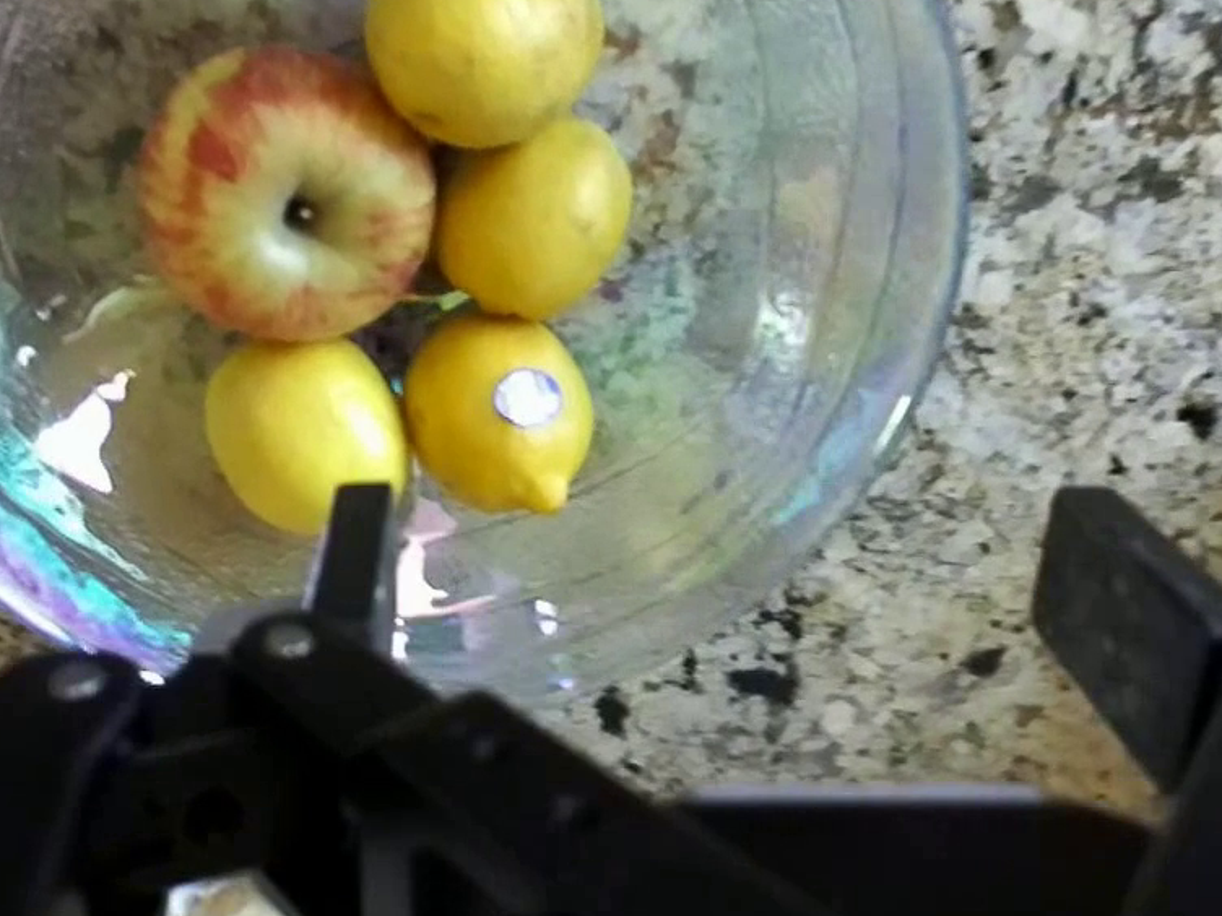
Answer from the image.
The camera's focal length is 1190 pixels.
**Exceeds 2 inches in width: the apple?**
Yep.

